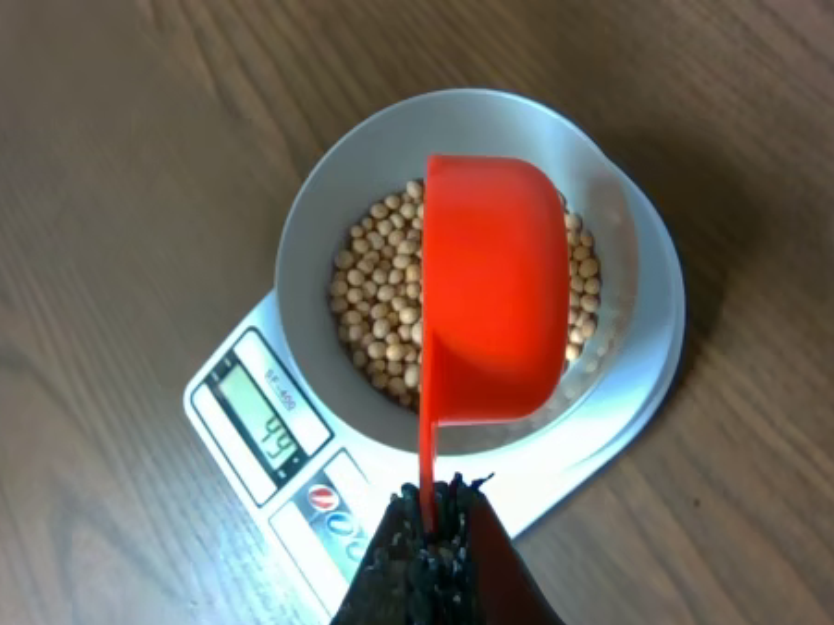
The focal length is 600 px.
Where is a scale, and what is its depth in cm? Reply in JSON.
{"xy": [313, 477], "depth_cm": 26.8}
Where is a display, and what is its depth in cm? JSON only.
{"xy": [272, 441], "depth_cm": 27.9}
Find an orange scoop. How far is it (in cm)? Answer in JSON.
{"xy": [494, 233], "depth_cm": 11.7}
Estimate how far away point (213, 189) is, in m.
0.327
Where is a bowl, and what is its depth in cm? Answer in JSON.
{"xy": [466, 121], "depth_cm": 20.3}
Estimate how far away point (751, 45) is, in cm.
24.8
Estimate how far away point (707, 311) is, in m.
0.242
